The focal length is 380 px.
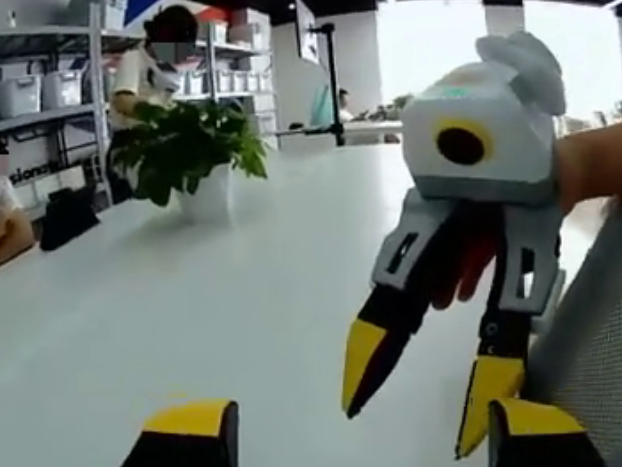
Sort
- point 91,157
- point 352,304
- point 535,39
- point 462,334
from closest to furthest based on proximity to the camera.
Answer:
point 535,39, point 462,334, point 352,304, point 91,157

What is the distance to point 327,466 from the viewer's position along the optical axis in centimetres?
22.7

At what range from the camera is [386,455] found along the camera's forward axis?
0.23 meters

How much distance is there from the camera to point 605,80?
4065mm

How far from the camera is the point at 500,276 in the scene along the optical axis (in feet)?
0.53

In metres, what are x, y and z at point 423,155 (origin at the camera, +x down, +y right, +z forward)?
(-0.039, 0.054, 0.175)

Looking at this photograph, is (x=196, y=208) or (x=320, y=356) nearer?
(x=320, y=356)

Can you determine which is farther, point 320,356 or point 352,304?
point 352,304

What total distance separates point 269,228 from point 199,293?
27.4 cm

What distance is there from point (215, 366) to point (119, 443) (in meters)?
0.13

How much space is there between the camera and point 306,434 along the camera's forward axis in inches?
10.20

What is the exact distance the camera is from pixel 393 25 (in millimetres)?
4995

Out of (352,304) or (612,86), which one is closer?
(352,304)

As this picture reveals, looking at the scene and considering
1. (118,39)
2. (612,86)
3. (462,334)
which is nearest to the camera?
(462,334)

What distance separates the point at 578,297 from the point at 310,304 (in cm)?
30.1

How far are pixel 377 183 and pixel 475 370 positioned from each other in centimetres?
91.4

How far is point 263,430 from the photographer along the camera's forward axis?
268 millimetres

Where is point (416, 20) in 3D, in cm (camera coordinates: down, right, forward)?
(-324.2, 147.0, 485.8)

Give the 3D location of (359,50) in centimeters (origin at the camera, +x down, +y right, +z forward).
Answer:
(-281.1, 66.0, 525.5)

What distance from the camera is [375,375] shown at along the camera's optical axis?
175mm

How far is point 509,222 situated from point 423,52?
5703 mm

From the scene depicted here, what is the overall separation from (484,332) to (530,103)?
11.0 centimetres

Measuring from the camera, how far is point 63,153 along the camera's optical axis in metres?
2.46
